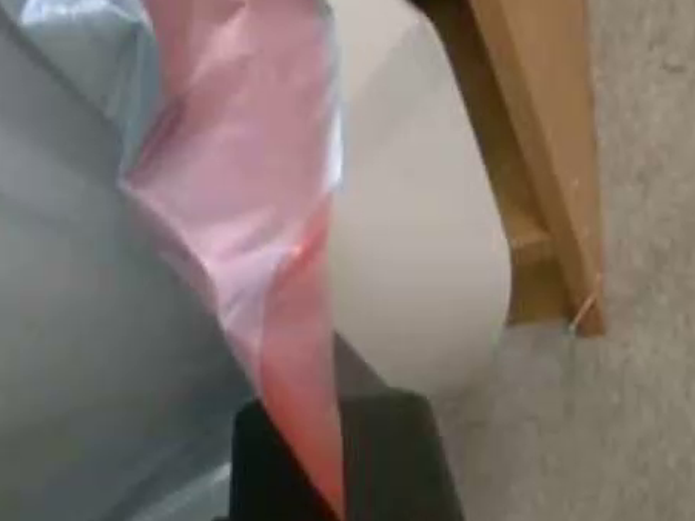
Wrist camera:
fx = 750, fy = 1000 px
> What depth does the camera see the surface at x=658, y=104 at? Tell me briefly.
Maybe 541 mm.
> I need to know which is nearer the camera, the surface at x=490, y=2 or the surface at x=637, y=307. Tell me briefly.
The surface at x=490, y=2, I think.
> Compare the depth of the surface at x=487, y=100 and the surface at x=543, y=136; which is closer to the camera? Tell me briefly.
The surface at x=543, y=136 is closer to the camera.
